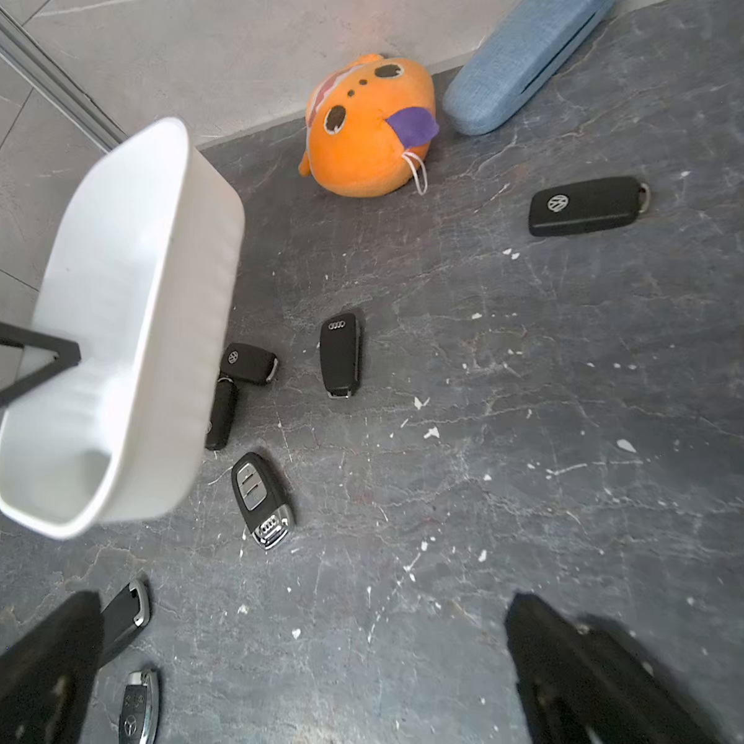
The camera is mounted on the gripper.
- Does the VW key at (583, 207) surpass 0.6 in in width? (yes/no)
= yes
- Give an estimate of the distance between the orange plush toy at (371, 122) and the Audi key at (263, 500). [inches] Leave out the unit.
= 11.6
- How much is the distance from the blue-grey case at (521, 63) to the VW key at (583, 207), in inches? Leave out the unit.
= 5.4
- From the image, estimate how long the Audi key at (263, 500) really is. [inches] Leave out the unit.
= 3.0
